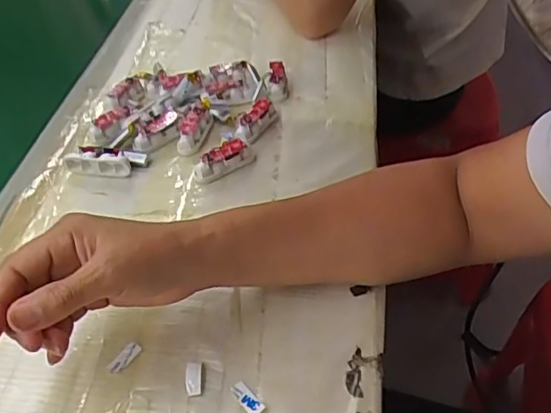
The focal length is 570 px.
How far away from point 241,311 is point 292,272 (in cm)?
5.1

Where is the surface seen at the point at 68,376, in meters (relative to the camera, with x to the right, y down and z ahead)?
(-0.139, 0.114, 0.383)

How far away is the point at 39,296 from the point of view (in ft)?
1.06

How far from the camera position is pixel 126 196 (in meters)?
0.52

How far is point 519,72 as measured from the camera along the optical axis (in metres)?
1.64

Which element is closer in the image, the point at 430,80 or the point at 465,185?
the point at 465,185

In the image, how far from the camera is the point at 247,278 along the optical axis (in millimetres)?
393

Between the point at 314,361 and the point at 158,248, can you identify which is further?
the point at 314,361

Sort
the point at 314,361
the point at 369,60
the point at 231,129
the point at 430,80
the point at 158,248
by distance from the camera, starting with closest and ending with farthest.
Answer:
the point at 158,248 < the point at 314,361 < the point at 231,129 < the point at 369,60 < the point at 430,80

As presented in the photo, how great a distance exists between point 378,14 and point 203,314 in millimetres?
565

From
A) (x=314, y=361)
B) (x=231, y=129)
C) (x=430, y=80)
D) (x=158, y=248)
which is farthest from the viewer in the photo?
(x=430, y=80)

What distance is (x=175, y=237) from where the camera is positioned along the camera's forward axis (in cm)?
36.1

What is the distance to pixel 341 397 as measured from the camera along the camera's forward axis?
36.6cm

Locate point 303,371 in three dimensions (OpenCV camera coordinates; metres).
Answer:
(0.018, 0.110, 0.381)

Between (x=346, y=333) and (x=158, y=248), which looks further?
(x=346, y=333)

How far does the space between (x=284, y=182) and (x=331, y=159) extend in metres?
0.05

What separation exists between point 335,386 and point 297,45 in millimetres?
481

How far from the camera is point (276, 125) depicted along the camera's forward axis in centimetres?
58.0

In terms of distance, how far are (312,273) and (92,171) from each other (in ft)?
0.82

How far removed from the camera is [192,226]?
1.239 feet

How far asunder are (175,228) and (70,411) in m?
0.14

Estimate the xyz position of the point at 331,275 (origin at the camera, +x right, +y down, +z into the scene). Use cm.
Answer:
(4.0, 4.9, 40.7)

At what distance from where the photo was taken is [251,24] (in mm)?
761
